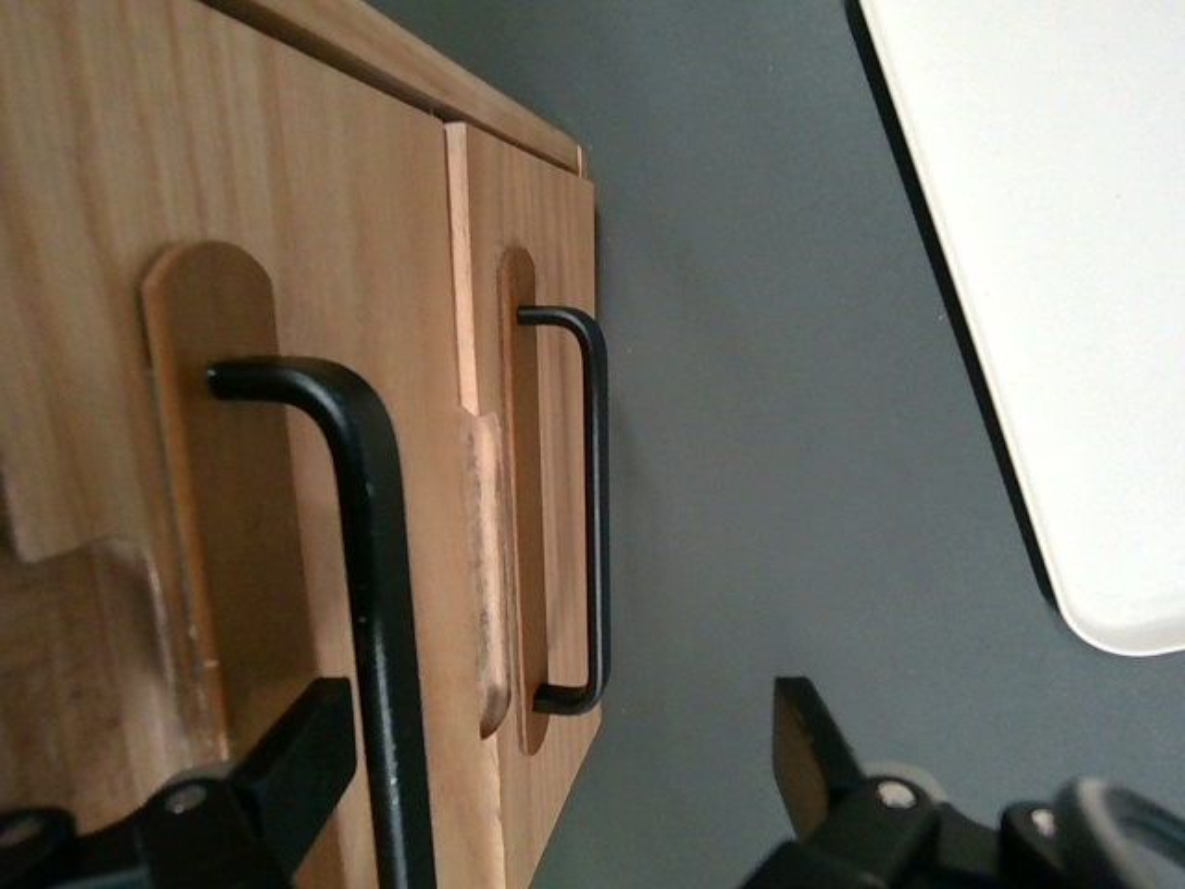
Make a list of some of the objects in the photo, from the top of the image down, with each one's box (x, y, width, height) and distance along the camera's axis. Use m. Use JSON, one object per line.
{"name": "wooden cabinet", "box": [0, 0, 598, 887], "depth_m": 0.189}
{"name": "white tray", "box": [861, 0, 324, 656], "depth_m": 0.319}

